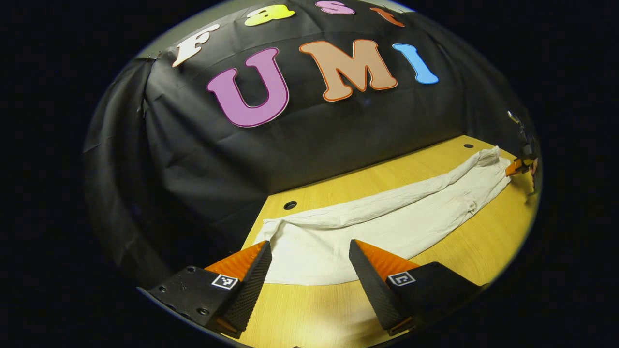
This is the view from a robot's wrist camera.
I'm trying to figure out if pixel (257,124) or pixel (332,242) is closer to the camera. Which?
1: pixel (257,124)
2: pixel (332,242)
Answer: 2
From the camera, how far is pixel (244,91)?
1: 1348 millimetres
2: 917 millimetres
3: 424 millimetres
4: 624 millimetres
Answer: 3
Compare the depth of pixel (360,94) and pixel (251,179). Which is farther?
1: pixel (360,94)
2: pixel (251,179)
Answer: 2
